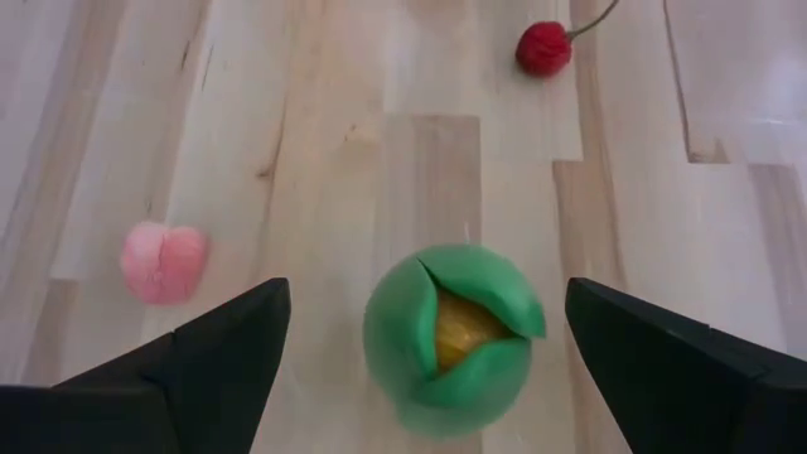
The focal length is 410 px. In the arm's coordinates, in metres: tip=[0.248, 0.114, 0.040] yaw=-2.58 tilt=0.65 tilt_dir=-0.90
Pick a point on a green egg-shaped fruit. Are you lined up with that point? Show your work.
Green egg-shaped fruit: at (452, 399)
Where the gripper would land if it went straight down: (441, 294)
Gap right in the image ≈ 0.001 m
Gap up in the image ≈ -0.023 m
Image right, in the arm's axes = (cos(yaw), sin(yaw)) = (cos(-2.58), sin(-2.58)) = (-0.846, -0.533)
Image up, in the arm's axes = (-sin(yaw), cos(yaw)) = (0.533, -0.846)
Move = gap right × image right + gap up × image up = 0.001 × (-0.846, -0.533) + (-0.023) × (0.533, -0.846) = (-0.013, 0.019) m
Target = tip + move = (0.248, 0.114) + (-0.013, 0.019) = (0.235, 0.133) m
Length of the move = √((-0.013)² + 0.019²) = 0.023 m
Lined up (within 0.02 m)? 0.023 ≥ 0.02, so no
